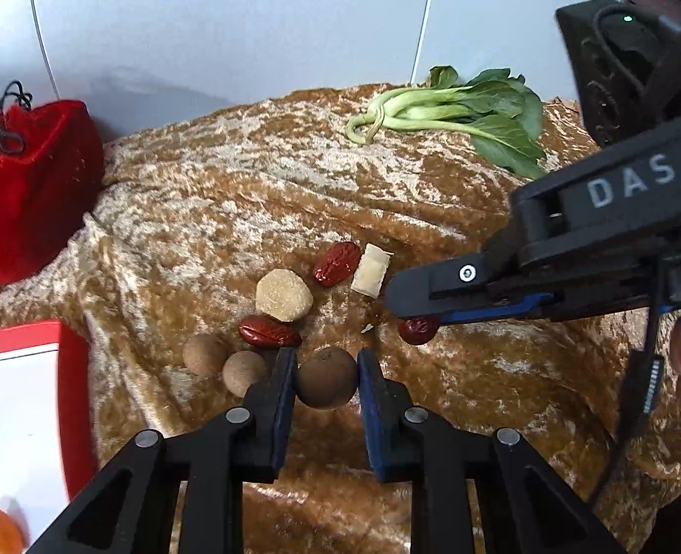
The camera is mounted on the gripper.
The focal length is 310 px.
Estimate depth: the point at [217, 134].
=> 22.9 centimeters
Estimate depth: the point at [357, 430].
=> 13.3 centimeters
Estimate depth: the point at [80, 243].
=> 15.6 centimeters
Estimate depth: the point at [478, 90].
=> 25.1 centimeters
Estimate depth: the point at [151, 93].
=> 21.6 centimeters
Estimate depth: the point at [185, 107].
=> 24.5 centimeters
